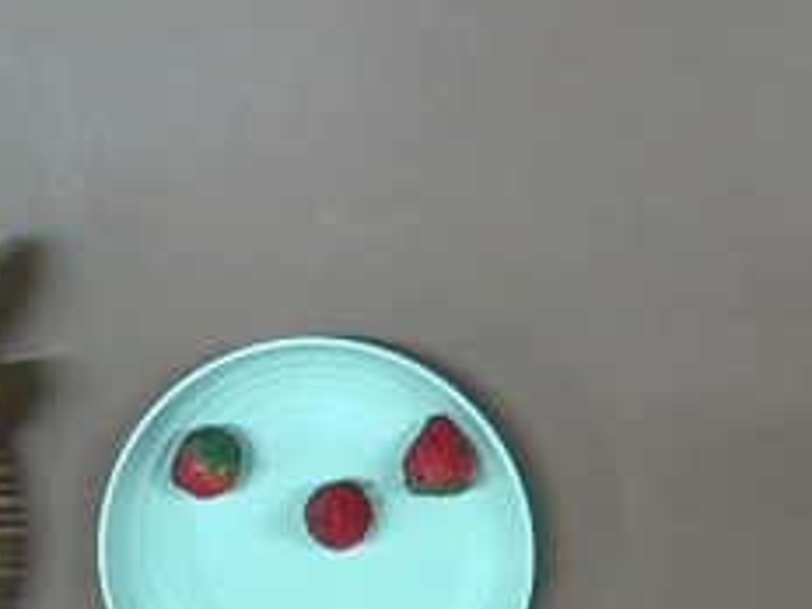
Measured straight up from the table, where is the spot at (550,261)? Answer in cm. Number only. 0.0
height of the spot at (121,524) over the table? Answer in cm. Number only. 1.6
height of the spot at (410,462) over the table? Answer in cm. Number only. 2.4
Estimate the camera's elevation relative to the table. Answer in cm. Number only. 63.1
